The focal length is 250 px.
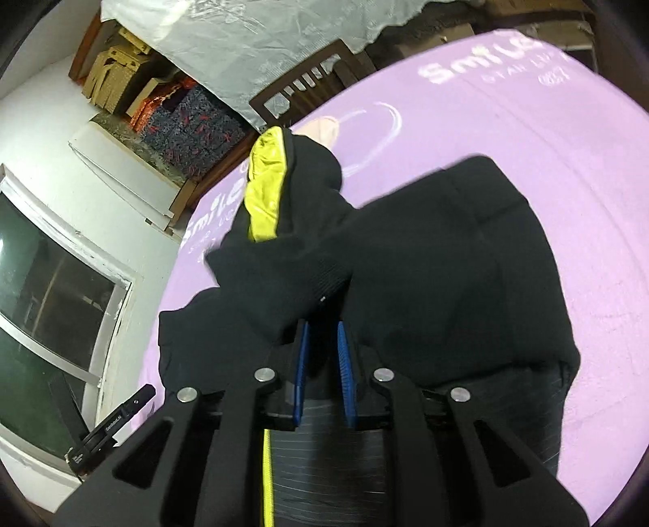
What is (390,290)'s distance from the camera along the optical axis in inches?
5.30

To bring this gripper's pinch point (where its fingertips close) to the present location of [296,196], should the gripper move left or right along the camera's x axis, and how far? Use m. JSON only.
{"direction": "left", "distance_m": 0.028}

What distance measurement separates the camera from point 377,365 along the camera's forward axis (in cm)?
8.1

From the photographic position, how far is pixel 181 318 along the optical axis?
24.8 cm

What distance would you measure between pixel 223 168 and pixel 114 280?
0.821m

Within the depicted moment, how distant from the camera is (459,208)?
0.431 ft

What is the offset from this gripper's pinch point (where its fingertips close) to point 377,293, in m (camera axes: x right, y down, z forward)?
(0.030, -0.021, 0.011)

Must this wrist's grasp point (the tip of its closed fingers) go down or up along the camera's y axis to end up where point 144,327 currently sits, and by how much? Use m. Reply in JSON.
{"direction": "down", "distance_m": 0.261}

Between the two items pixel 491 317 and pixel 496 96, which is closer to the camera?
pixel 491 317

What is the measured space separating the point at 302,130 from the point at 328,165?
187mm

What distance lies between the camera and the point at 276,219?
26.1 centimetres

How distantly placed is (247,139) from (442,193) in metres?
1.156

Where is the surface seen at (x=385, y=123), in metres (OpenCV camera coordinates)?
(0.081, -0.181, 0.274)

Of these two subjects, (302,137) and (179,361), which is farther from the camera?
(302,137)

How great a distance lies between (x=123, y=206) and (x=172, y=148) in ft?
1.419

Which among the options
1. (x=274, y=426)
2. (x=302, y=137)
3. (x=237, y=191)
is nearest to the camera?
(x=274, y=426)

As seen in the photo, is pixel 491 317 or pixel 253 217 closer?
pixel 491 317

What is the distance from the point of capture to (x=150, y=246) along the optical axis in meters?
1.101

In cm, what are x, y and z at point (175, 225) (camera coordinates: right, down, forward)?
(-83.1, -23.4, 123.6)

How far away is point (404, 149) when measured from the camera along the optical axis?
0.231m

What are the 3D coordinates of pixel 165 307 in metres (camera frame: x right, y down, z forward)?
(-0.318, 0.084, 0.435)

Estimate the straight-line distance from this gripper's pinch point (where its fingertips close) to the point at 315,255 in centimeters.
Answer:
6.6

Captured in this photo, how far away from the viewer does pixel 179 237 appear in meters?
1.262

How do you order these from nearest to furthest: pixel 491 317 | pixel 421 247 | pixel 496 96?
pixel 491 317 → pixel 421 247 → pixel 496 96

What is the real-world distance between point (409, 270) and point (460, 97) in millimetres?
250

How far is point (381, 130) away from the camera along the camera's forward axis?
0.272m

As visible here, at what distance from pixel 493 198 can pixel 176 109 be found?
142.9 centimetres
